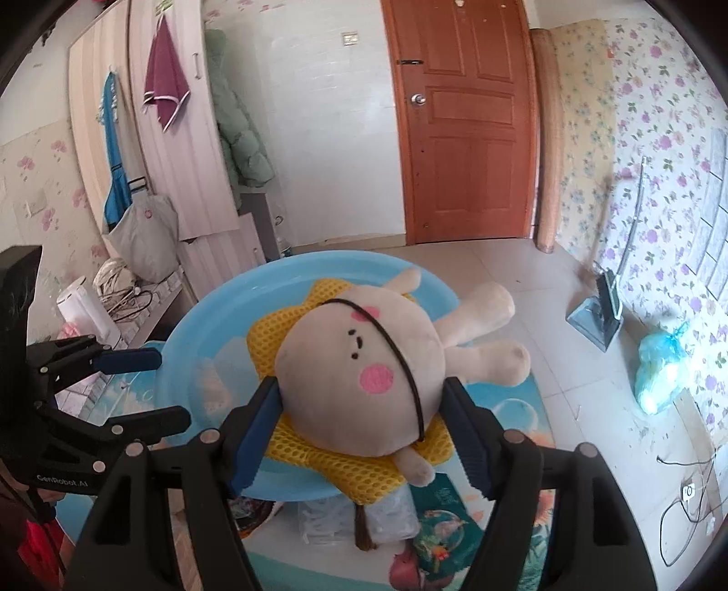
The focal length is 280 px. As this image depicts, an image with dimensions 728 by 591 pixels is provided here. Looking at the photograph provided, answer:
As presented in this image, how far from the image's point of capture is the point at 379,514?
147 mm

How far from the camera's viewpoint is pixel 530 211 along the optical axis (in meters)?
1.531

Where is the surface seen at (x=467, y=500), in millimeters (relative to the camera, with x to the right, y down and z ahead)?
(82, 148, 164)

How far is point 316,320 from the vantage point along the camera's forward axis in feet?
0.375

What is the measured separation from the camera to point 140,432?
0.103 m

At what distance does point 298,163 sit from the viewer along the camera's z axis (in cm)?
137.0

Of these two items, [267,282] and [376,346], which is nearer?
[376,346]

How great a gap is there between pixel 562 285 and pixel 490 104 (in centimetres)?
108.0

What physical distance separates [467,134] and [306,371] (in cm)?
164.8

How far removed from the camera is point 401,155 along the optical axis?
1357mm

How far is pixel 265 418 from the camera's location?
0.089 meters

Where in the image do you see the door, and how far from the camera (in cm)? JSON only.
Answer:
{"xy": [469, 123], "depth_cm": 122.3}

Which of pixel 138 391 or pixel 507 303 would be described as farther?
pixel 138 391

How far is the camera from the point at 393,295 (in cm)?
12.2

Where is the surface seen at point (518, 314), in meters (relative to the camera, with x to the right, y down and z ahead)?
(0.701, 0.036, 1.100)

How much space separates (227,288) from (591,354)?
124.5 cm

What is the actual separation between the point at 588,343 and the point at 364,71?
1.673 meters

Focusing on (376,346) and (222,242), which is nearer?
(376,346)
